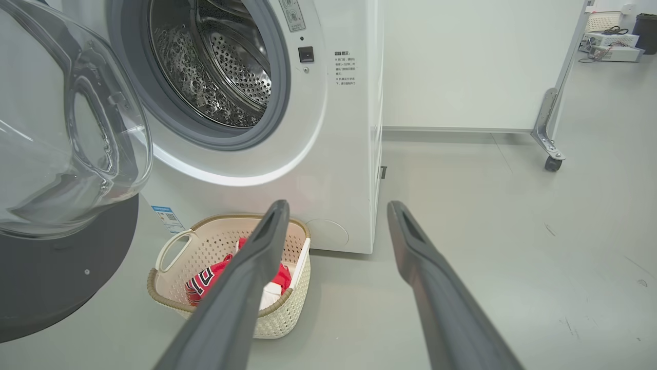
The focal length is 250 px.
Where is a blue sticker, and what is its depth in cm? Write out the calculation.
Pixel: (167, 219)
Edges: (159, 206), (179, 232)
Size in the image = √((179 − 159)² + (232 − 206)²) = 33 px
Actual size ≈ 8.2 cm
Depth = focal length × actual size / size in the image = 250 × 8.2 / 33 = 62.1 cm
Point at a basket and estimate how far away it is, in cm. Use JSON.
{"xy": [226, 219], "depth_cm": 53.7}
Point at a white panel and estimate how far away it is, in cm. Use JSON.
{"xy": [461, 62], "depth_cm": 76.4}
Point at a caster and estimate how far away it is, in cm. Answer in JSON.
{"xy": [552, 163], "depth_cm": 73.9}
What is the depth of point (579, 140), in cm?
85.8
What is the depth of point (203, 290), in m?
0.411
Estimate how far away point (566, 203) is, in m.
0.635
